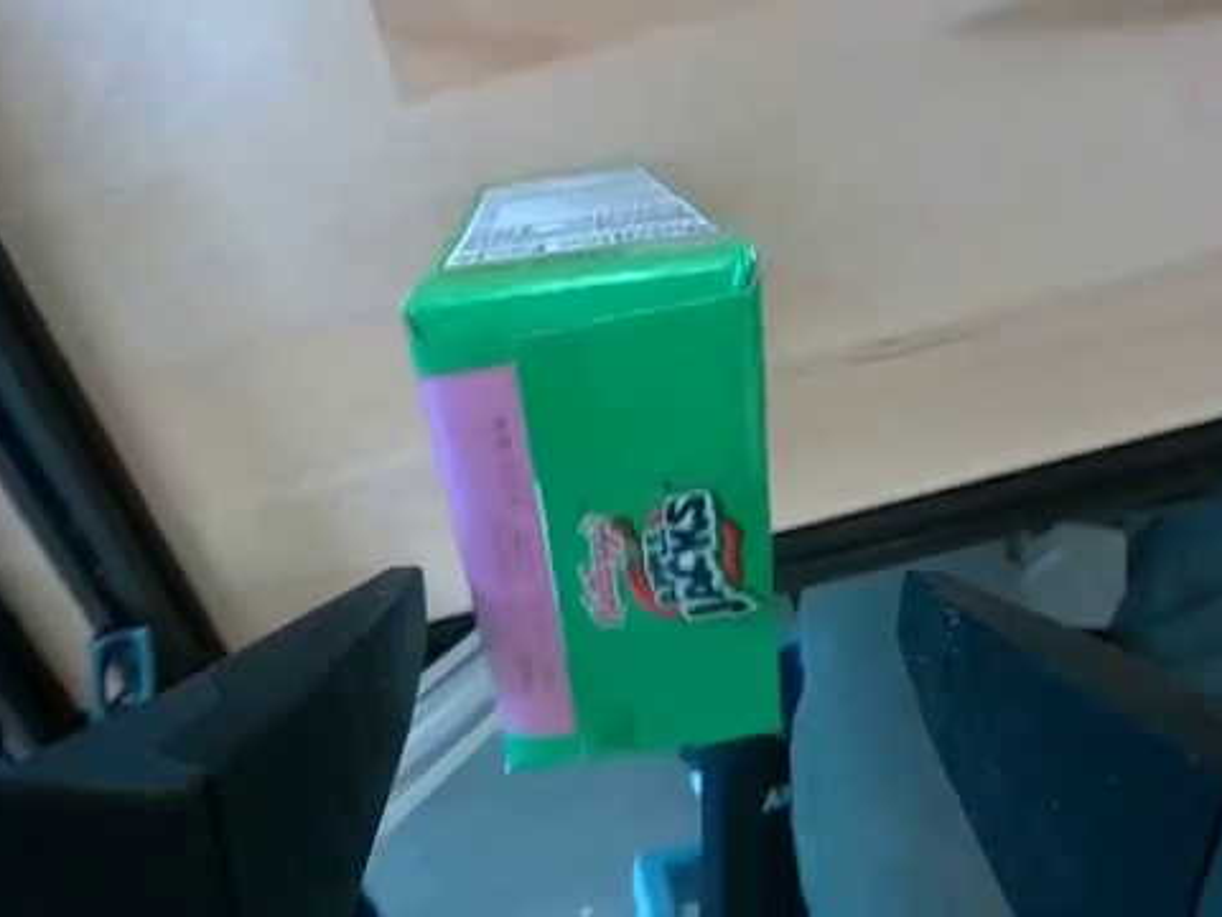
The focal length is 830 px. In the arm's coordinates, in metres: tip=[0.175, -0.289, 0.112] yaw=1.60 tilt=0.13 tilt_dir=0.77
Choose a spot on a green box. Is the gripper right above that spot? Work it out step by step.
Green box: at (584, 317)
Spot straight below the gripper: (673, 601)
Gap right in the image ~ -0.012 m
Gap up in the image ~ 0.039 m
Image right, in the arm's axes = (cos(yaw), sin(yaw)) = (cos(1.60), sin(1.60)) = (-0.029, 1.000)
Image up, in the arm's axes = (-sin(yaw), cos(yaw)) = (-1.000, -0.029)
Move = gap right * image right + gap up * image up = -0.012 * (-0.029, 1.000) + 0.039 * (-1.000, -0.029) = (-0.039, -0.013) m
Target = tip + move = (0.175, -0.289) + (-0.039, -0.013) = (0.136, -0.302) m
Distance to move = sqrt((-0.039)**2 + (-0.013)**2) = 0.041 m
Lined up (within 0.02 m)? 0.041 >= 0.02, so no
